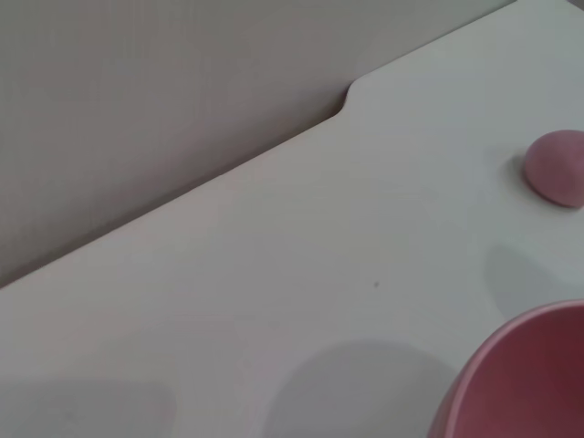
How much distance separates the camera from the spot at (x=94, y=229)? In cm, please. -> approximately 38.4 centimetres
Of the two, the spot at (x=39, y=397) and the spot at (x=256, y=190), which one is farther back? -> the spot at (x=256, y=190)
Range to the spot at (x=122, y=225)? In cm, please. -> approximately 40.2 centimetres
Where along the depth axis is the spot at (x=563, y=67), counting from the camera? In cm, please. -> approximately 60.3 centimetres
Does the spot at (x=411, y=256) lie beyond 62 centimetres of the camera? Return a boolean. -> false
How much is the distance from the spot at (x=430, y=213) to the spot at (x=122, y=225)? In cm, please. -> approximately 23.0 centimetres
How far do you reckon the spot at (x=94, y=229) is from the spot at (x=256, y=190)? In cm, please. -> approximately 11.6 centimetres
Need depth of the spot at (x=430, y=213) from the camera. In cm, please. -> approximately 42.8 centimetres
